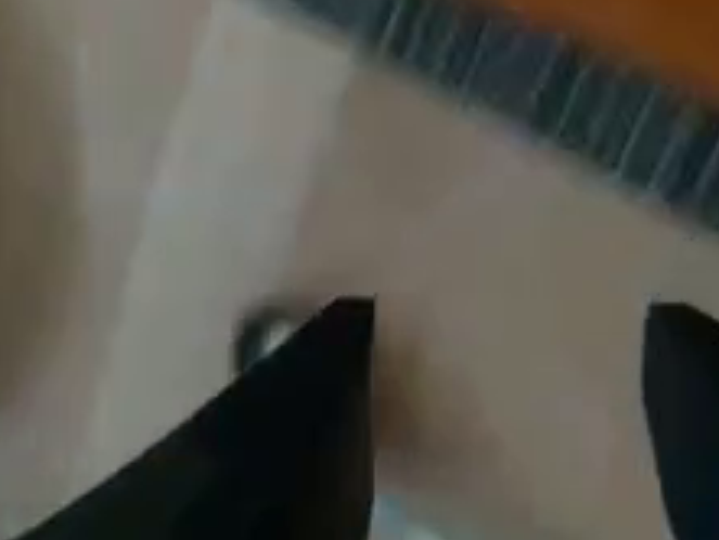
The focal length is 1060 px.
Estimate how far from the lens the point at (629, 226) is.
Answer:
It's 7.9 in away.
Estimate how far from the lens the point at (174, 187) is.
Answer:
It's 10.6 in away.
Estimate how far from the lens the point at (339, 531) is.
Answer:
It's 3.3 in away.
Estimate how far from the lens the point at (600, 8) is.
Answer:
It's 7.4 in away.
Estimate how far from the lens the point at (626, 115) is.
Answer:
It's 7.7 in away.
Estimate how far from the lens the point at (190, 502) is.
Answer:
It's 2.6 in away.
